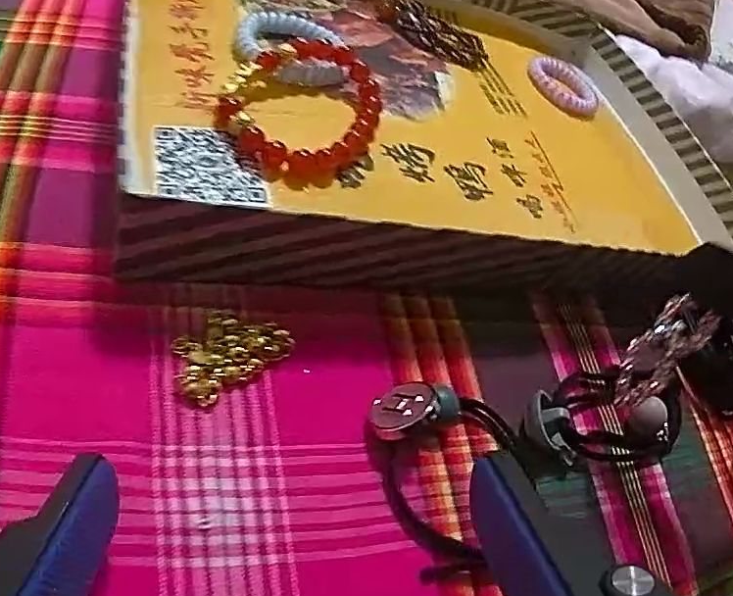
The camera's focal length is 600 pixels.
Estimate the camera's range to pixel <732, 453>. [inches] Around 8.9in.
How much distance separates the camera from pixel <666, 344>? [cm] Around 17.0cm.
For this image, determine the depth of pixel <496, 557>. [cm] Around 10.3cm.
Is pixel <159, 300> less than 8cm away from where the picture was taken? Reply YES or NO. NO.
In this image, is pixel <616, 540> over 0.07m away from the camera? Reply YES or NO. YES.
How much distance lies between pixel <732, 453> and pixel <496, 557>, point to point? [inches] Around 7.4in.
